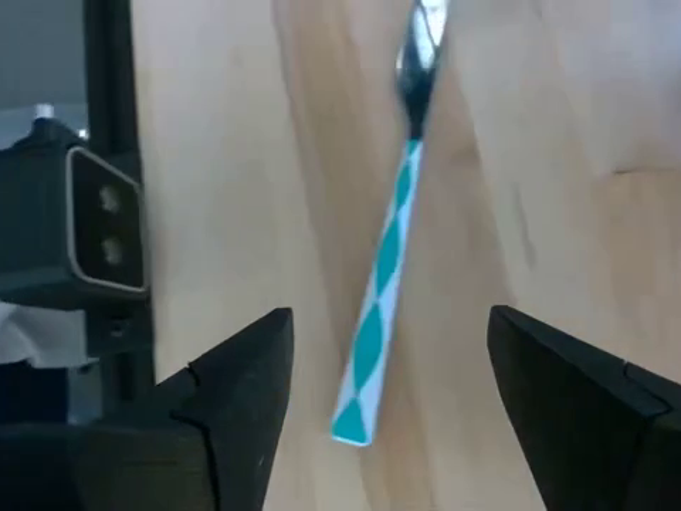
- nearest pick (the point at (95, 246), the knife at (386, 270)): the point at (95, 246)
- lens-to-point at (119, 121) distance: 19.4 centimeters
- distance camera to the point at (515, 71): 20.1 centimeters
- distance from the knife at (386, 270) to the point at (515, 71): 10.9 centimeters
